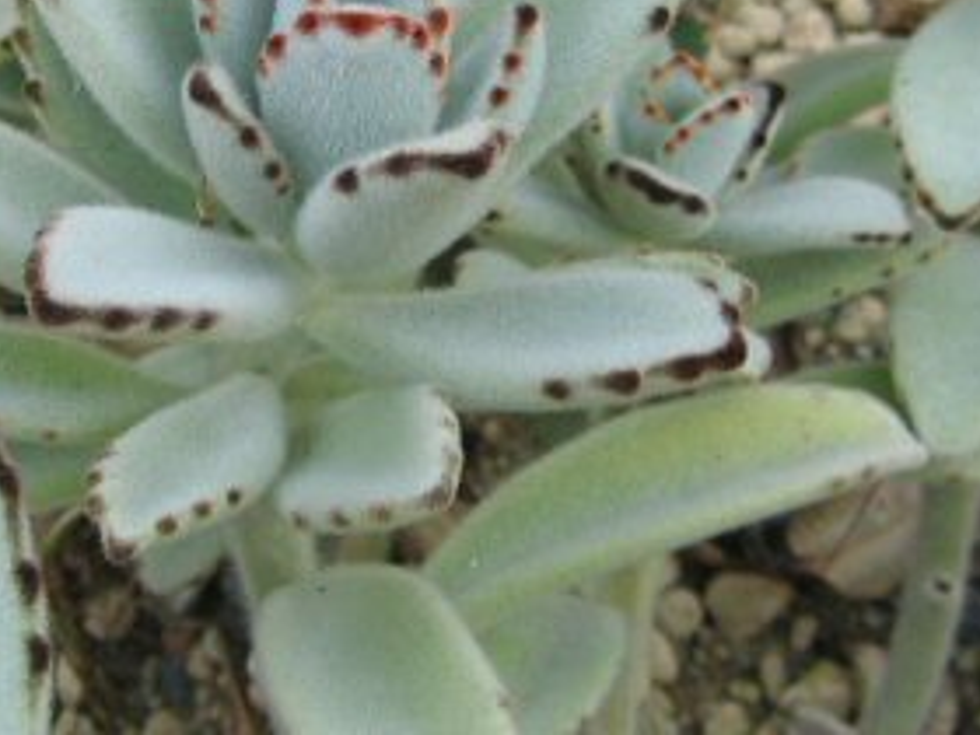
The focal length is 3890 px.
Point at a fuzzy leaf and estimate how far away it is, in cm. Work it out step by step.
Position in the image: (663, 488)
Edges: (428, 568), (890, 411)
Size in pixels = sqrt((890 - 428)^2 + (568 - 411)^2) = 488 px
True size: about 6.5 cm
Distance from the camera = focal length * true size / size in pixels = 3890 * 6.5 / 488 = 51.8 cm
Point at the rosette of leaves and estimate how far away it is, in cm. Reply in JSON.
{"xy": [299, 134], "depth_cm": 47.5}
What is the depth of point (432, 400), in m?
0.483
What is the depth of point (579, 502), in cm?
52.5
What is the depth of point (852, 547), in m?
0.677
